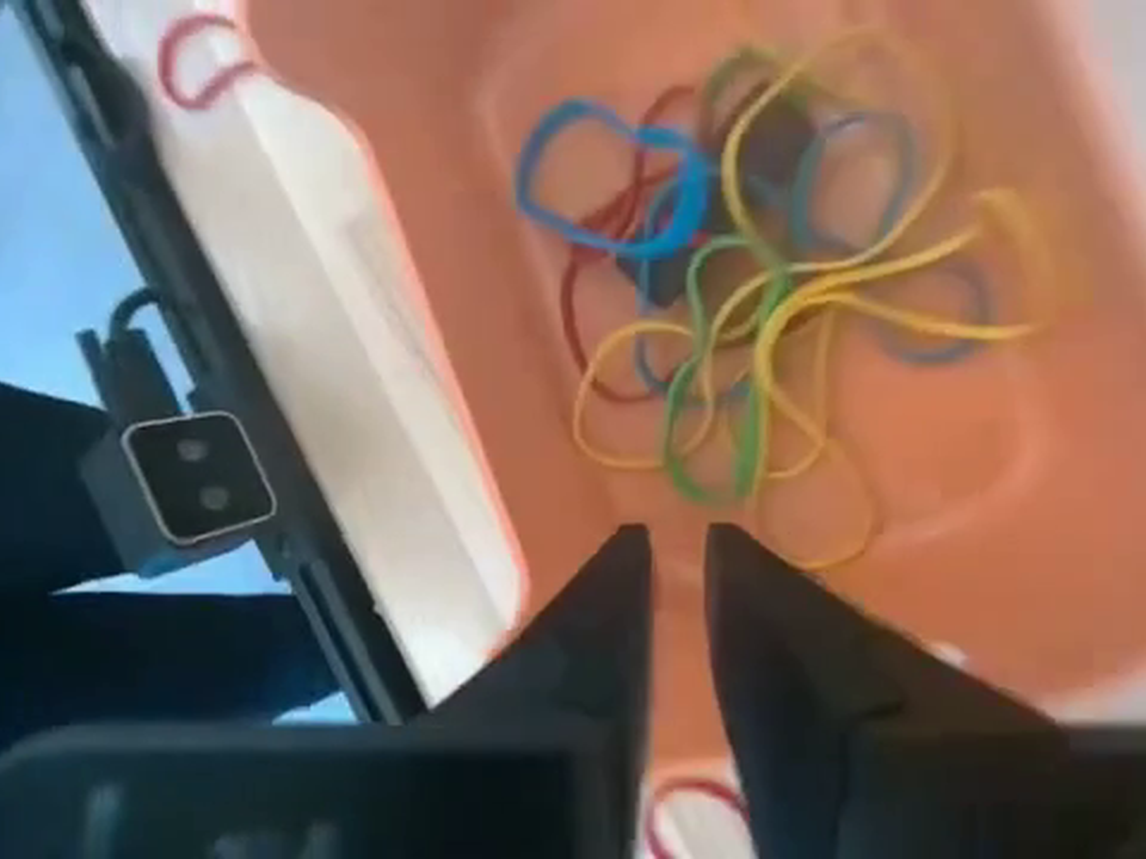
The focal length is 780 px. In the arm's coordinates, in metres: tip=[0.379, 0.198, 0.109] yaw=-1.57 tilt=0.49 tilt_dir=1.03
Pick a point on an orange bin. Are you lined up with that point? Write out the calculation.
Orange bin: at (1044, 452)
Spot straight below the gripper: (803, 453)
Offset right in the image ≈ 0.058 m
Offset up in the image ≈ 0.003 m
Image right, in the arm's axes = (cos(yaw), sin(yaw)) = (cos(-1.57), sin(-1.57)) = (0.001, -1.000)
Image up, in the arm's axes = (-sin(yaw), cos(yaw)) = (1.000, 0.001)
Move = offset right × image right + offset up × image up = 0.058 × (0.001, -1.000) + 0.003 × (1.000, 0.001) = (0.003, -0.058) m
Target = tip + move = (0.379, 0.198) + (0.003, -0.058) = (0.382, 0.140) m
Length of the move = √(0.003² + (-0.058)²) = 0.058 m
Lined up (within 0.02 m)? 0.058 ≥ 0.02, so no
